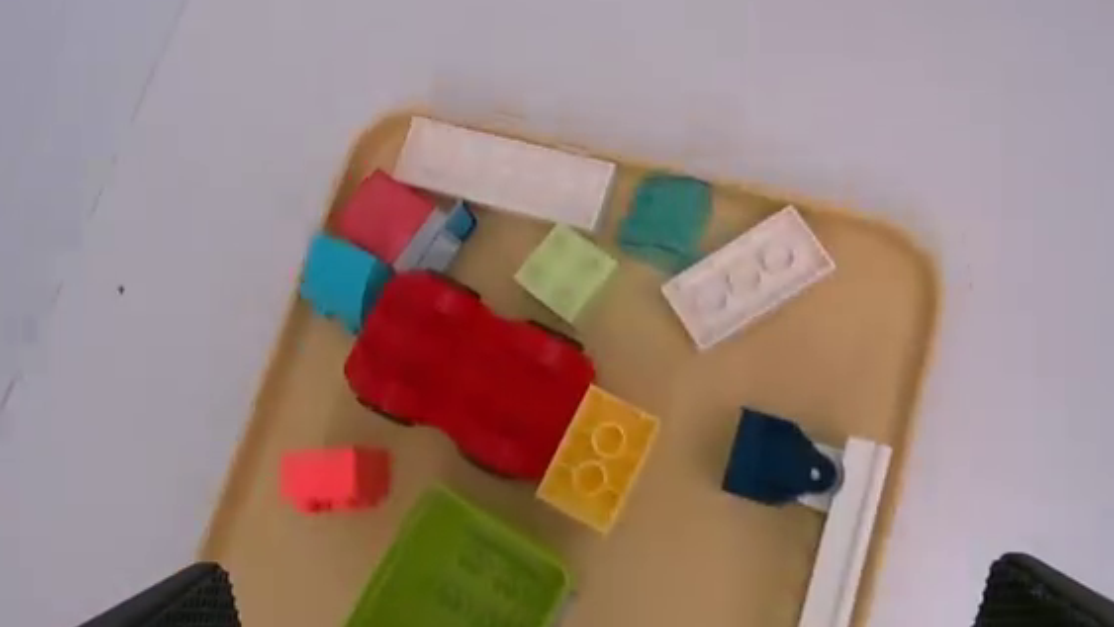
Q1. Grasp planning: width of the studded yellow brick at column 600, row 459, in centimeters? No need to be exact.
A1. The studded yellow brick at column 600, row 459: about 3 cm.

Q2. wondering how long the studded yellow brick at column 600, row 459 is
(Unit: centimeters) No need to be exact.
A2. Probably 5 cm.

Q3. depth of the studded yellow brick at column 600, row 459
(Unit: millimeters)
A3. It's roughly 300 mm from the lens.

